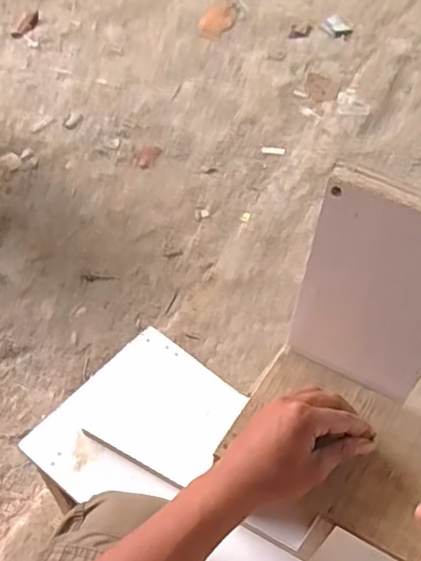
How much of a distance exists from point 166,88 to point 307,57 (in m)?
0.364

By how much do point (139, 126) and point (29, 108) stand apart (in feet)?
0.869

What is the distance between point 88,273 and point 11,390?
0.935ft

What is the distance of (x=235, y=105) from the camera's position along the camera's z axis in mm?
1511

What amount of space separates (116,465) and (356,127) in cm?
107.5

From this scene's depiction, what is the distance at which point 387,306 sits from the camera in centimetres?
47.3

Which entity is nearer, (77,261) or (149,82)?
(77,261)

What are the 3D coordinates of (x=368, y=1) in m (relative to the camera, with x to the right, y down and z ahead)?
(0.405, -0.692, 1.791)

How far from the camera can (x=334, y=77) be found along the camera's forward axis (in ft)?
5.196

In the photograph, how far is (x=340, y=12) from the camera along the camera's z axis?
1.768m

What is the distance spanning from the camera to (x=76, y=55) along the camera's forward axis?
1654 mm

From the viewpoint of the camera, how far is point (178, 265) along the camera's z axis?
46.81 inches

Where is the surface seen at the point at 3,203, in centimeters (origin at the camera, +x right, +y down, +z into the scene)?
(-43.3, -14.7, 127.7)

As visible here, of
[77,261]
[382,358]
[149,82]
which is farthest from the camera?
[149,82]

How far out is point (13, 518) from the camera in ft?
2.733

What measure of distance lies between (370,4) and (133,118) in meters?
0.744

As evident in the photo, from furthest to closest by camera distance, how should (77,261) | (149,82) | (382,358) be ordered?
(149,82) → (77,261) → (382,358)

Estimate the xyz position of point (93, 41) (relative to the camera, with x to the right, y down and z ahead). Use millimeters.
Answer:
(-308, -582, 1689)

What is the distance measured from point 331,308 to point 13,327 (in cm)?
74.8

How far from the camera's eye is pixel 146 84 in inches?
60.94

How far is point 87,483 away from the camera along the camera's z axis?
1.999 feet

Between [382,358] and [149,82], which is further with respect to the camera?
[149,82]

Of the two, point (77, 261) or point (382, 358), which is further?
point (77, 261)
